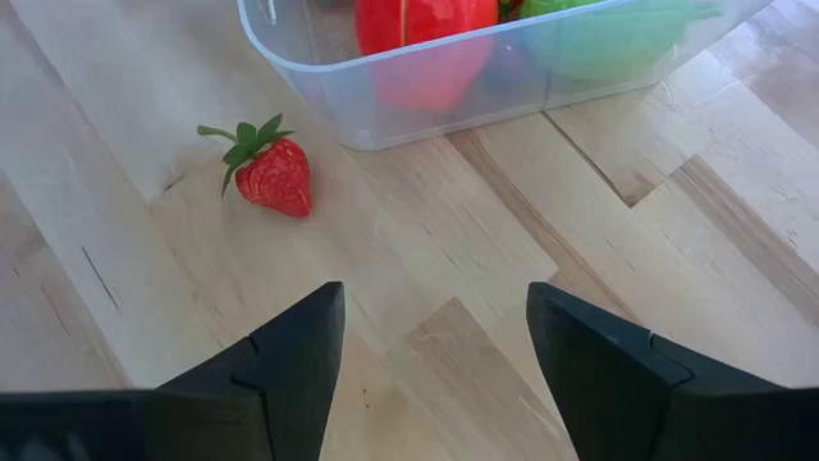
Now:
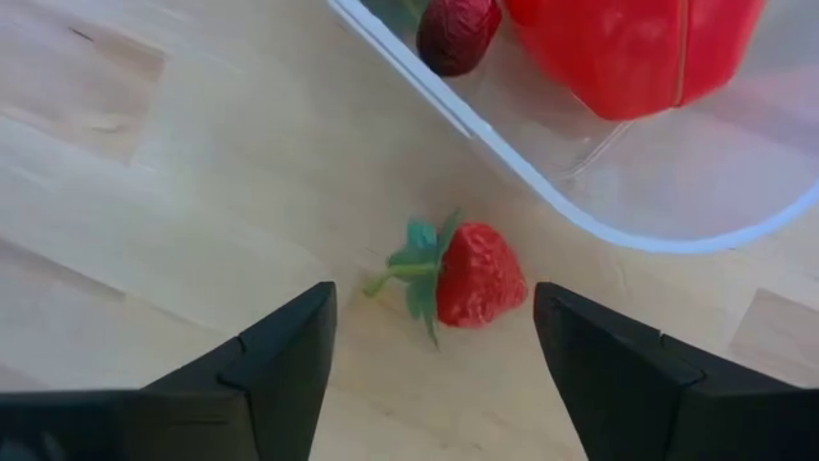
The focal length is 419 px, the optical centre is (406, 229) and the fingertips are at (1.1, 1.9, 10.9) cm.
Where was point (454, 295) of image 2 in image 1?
[250, 177]
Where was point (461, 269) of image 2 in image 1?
[262, 165]
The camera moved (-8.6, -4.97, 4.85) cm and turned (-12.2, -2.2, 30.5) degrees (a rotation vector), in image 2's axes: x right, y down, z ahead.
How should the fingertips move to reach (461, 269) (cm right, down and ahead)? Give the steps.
Same point in image 1: (262, 165)
Lens distortion: small
Without the rotation = (262, 165) rotated by (12.2, 2.2, -30.5) degrees = (238, 157)
Disparity in x = 238 - 461 = -223 px
Pixels from centre = 238 - 406 = -168 px
Depth = (focal length * move right - pixels from centre * move ahead) / disparity = (419 * (-8.6) - (-168) * 4.85) / (-223) = (-3603.4 - (-814.8)) / (-223) = -2788.6 / (-223) = 12.5 cm
Right of the camera = (x - centre x) * depth / focal length = (461 - 406) * 12.5 / 419 = 1.6 cm
Down from the camera = (y - centre y) * depth / focal length = (269 - 229) * 12.5 / 419 = 1.2 cm
From the fingertips = (right, down, depth) - fingertips = (1.6, 1.2, 12.5) - (1.1, 1.9, 10.9) = (0.5, -0.7, 1.6) cm
Would closing now pinch that exact spot? no
